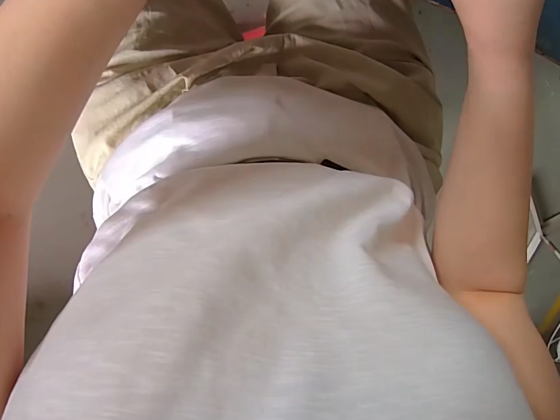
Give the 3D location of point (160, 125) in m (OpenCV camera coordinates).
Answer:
(-0.088, -0.065, 0.299)

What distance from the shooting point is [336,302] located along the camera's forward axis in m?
0.177

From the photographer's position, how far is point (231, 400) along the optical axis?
0.130 meters

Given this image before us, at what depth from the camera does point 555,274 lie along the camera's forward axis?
164.9cm

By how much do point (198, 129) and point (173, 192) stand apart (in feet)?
0.219

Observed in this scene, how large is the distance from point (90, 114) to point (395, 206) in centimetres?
28.0

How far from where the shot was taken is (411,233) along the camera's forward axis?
284 mm

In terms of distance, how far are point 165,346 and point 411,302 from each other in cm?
10.7

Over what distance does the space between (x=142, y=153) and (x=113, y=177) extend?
1.43 inches

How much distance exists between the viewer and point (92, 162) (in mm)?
379

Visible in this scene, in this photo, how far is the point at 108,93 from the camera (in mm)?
342

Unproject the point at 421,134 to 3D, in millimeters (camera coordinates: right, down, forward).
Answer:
(132, -71, 364)

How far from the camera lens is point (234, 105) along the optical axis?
0.292 metres

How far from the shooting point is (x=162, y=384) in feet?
0.406

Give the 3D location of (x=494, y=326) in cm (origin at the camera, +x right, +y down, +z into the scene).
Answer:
(14.9, 7.5, 24.8)

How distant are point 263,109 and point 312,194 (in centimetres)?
10.1

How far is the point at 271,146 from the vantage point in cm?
28.9
